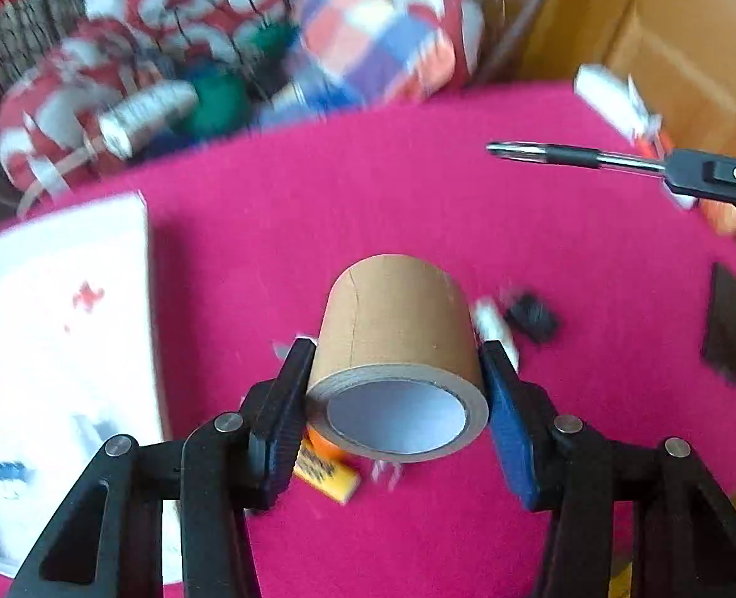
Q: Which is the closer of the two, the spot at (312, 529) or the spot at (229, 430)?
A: the spot at (229, 430)
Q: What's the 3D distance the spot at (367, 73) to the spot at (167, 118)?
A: 26.7 centimetres
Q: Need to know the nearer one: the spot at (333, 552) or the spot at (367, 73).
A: the spot at (333, 552)
